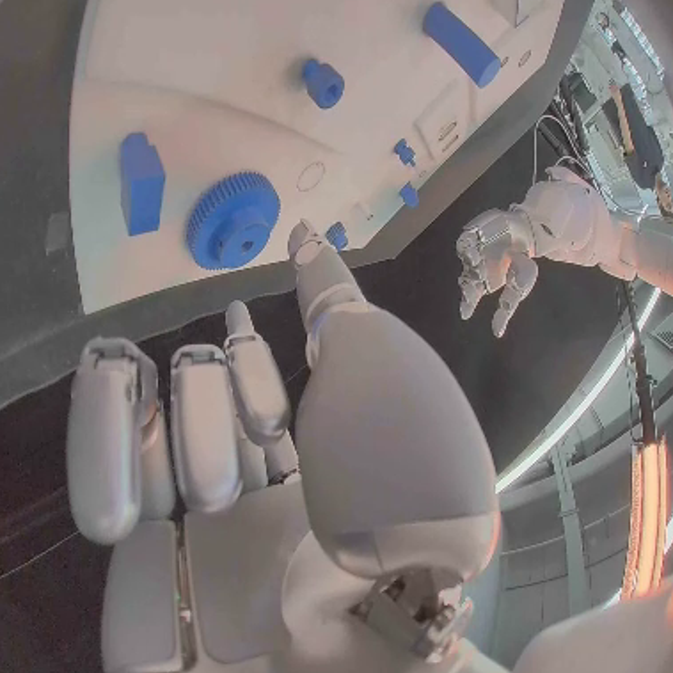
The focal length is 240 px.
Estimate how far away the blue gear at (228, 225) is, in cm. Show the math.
Actual size ≈ 5.8 cm
Opposite edges: (194, 260), (271, 183)
Size in the image = √((271 − 194)² + (260 − 183)²) = 109 px
Distance from the camera = focal length × actual size / size in the image = 240 × 5.8 / 109 = 12.8 cm
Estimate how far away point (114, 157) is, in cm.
6.3
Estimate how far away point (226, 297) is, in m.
0.241
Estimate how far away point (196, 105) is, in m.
0.071
